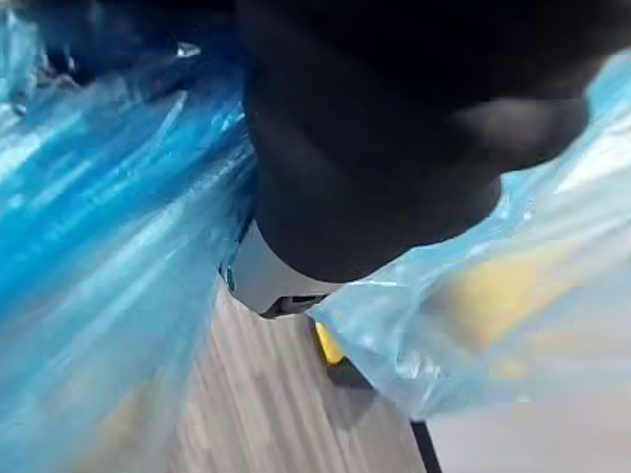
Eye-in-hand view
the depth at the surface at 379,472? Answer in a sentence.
From where the picture was taken, the surface at 379,472 is about 46.4 inches away.
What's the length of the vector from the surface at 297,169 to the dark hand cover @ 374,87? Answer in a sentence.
The vector from the surface at 297,169 to the dark hand cover @ 374,87 has a length of 0.8 inches.
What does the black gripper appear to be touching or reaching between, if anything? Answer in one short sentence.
It is in among sheets of shiny, see-through blue plastic.
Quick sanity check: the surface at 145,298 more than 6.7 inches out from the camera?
No.
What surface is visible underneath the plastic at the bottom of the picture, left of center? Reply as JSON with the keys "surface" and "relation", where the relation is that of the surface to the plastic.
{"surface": "grey wood-grain surface", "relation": "under"}
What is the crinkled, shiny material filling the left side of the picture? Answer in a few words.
Translucent blue plastic
